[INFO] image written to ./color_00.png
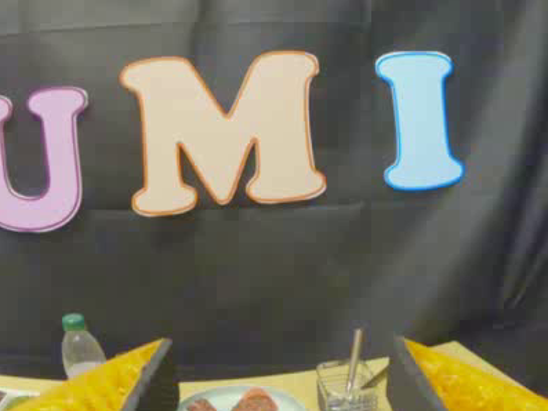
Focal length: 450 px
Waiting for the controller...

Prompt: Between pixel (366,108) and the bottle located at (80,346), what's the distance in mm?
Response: 692 mm.

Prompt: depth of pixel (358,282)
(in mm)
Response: 894 mm.

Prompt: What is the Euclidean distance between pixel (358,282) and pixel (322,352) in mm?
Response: 192 mm.

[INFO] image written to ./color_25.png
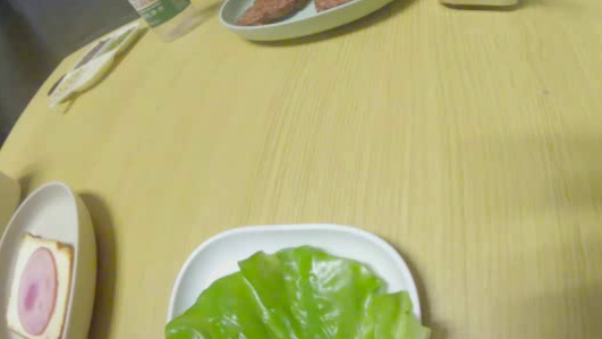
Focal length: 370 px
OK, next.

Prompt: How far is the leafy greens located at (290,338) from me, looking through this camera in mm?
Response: 156 mm.

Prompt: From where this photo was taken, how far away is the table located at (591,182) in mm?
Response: 161 mm.

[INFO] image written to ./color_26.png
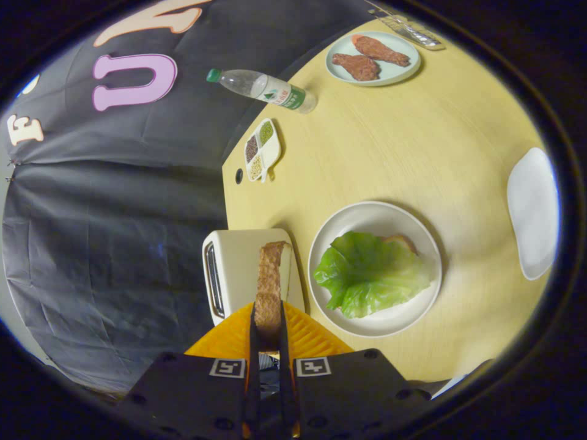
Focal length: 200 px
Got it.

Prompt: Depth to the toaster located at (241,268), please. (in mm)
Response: 302 mm.

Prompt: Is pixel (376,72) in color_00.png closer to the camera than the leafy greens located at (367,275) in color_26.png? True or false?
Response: False.

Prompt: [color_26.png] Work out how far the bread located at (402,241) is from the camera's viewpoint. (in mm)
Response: 216 mm.

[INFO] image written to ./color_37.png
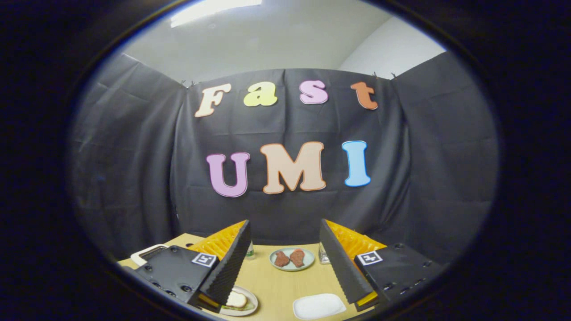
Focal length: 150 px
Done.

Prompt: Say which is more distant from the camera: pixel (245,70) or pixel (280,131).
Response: Pixel (245,70).

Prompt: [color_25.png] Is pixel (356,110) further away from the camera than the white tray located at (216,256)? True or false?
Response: True.

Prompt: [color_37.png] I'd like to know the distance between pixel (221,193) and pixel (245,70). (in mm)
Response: 1632 mm.

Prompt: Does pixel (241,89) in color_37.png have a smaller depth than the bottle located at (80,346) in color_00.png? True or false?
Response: False.

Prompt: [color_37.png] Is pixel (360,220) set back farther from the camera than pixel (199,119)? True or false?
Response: False.

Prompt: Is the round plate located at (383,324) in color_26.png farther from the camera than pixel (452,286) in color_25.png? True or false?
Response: True.

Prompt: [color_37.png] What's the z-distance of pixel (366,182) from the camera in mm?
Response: 820 mm.

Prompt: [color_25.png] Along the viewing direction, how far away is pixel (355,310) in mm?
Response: 157 mm.

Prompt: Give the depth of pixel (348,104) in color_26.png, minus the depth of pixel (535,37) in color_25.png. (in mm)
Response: 55 mm.

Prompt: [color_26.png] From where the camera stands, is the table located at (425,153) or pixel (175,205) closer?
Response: The table located at (425,153).

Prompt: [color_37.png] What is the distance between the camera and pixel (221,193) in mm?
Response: 847 mm.

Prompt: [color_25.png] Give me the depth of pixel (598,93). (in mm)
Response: 194 mm.

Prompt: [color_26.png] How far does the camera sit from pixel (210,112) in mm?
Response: 574 mm.

